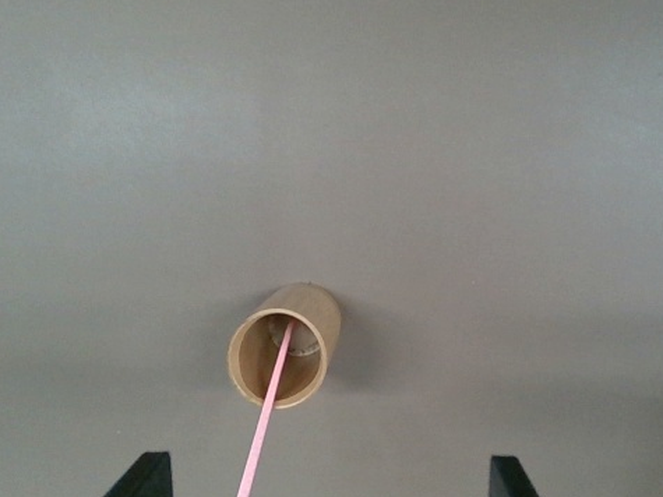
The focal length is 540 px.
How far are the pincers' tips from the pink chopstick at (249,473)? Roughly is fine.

23 centimeters from the fingertips.

